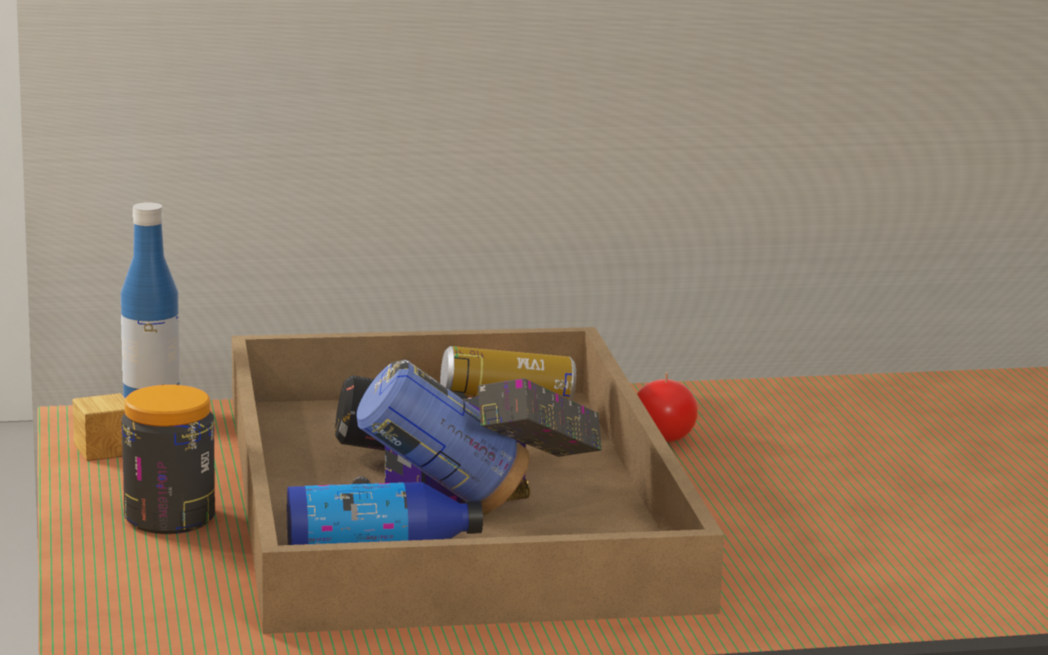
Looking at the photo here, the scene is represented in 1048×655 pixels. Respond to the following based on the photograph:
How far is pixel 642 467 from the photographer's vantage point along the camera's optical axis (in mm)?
2328

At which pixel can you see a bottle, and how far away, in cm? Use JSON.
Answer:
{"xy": [377, 513], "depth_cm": 213.9}

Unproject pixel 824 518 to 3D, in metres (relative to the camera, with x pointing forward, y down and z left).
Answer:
(2.304, 0.186, -0.292)

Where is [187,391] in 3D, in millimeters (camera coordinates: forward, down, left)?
(2241, 61, 318)

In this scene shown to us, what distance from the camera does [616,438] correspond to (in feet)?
8.051

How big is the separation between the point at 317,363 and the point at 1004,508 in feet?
2.458

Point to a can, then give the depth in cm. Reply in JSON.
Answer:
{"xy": [503, 368], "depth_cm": 242.8}

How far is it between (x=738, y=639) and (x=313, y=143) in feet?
3.535

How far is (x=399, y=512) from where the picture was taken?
214.2 centimetres

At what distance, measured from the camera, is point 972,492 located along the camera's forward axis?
7.813ft

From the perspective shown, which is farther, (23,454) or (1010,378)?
(23,454)

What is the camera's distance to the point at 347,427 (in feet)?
7.747

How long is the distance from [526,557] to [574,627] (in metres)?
0.075

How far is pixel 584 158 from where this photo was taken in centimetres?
296.1

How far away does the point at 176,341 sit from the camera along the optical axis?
2.501 metres

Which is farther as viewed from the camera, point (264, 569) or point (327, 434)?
point (327, 434)

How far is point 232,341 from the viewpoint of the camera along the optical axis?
254.3cm

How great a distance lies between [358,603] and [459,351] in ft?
1.510

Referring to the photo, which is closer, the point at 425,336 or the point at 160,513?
the point at 160,513
